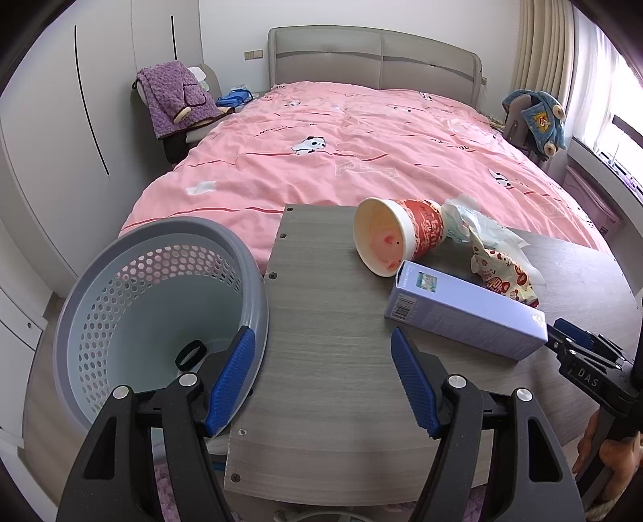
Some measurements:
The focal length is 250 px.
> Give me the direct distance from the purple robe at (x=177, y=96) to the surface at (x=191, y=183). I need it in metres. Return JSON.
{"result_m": 0.942}
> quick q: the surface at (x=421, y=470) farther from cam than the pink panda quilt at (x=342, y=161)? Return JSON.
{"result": false}
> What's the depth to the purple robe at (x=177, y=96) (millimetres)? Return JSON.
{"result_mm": 879}
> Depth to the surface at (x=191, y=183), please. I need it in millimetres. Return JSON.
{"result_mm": 489}
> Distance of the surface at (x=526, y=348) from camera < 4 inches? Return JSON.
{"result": false}
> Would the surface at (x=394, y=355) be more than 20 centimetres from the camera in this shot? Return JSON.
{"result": false}
